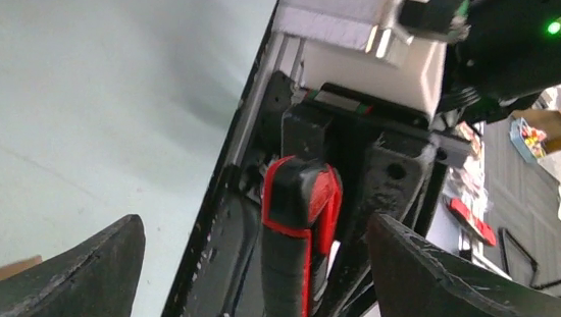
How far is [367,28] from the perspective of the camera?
0.140 metres

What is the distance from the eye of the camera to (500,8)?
212 millimetres

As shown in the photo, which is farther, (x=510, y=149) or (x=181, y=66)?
(x=510, y=149)

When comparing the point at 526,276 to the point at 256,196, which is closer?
the point at 256,196

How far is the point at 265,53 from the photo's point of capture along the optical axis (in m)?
0.631

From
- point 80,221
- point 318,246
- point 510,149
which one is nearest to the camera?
point 318,246

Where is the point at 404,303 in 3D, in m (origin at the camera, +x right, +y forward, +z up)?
(0.030, 0.108, -0.036)

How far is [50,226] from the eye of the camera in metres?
0.384

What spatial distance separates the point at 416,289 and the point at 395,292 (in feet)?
0.051

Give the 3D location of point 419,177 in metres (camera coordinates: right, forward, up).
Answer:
(0.053, 0.171, -0.008)

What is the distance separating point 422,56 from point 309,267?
8.9 cm

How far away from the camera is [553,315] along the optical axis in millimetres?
63

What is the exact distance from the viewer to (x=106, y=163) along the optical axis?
17.07 inches

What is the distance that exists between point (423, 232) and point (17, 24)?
0.410m

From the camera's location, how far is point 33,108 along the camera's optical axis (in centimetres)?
40.0

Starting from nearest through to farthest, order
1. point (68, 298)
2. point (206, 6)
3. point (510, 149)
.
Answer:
point (68, 298) → point (206, 6) → point (510, 149)

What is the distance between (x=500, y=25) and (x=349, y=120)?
91 millimetres

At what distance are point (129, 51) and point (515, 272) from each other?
306.4 centimetres

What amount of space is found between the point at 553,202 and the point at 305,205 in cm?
424.0

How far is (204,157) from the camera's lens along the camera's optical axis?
1.691ft

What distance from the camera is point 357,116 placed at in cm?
18.6

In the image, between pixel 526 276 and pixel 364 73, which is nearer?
pixel 364 73

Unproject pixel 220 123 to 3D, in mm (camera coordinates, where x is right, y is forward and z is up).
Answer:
(-75, 544, 43)
